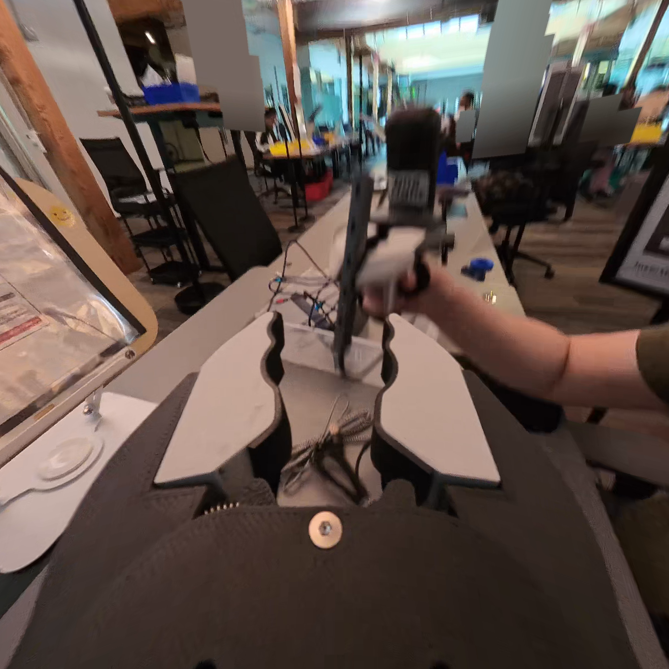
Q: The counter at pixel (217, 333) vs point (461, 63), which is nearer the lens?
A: The counter at pixel (217, 333).
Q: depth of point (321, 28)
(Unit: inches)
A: 192.5 in.
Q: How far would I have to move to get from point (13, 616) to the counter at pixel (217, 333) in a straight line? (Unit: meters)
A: 0.456 m.
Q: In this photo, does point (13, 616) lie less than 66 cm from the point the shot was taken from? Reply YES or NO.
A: YES.
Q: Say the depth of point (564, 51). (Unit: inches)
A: 177.9 in.
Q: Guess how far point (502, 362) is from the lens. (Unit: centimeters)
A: 37.0 cm.
